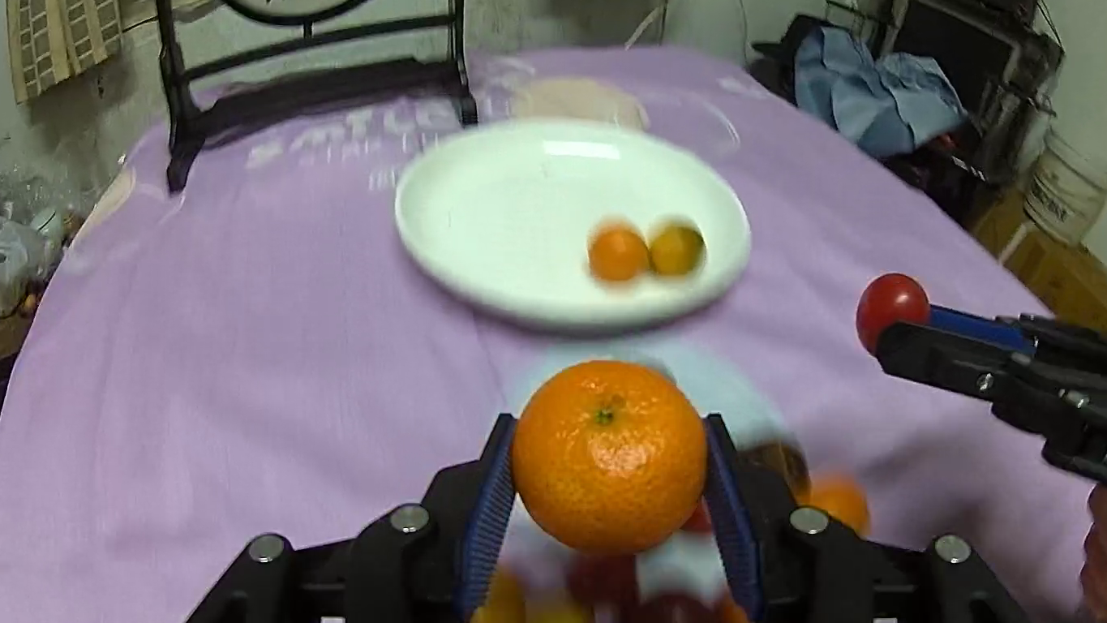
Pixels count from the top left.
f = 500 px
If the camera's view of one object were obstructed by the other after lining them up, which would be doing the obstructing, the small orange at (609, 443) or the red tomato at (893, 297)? the small orange
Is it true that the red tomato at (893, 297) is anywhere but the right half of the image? no
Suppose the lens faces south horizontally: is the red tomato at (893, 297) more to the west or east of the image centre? west
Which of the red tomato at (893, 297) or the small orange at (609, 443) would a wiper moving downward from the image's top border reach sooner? the red tomato
